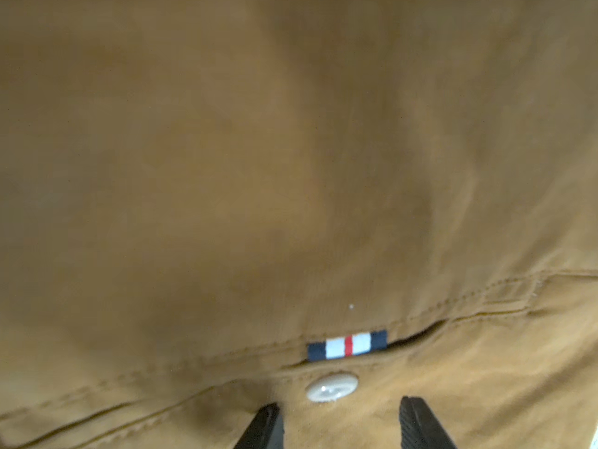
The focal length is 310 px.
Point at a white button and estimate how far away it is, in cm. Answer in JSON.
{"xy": [335, 386], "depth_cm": 10.0}
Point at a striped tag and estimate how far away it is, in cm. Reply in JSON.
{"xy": [366, 342], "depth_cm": 10.0}
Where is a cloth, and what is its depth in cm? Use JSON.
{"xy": [221, 163], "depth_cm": 6.3}
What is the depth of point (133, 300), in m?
0.068
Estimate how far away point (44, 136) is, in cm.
5.2
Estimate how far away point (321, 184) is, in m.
0.074
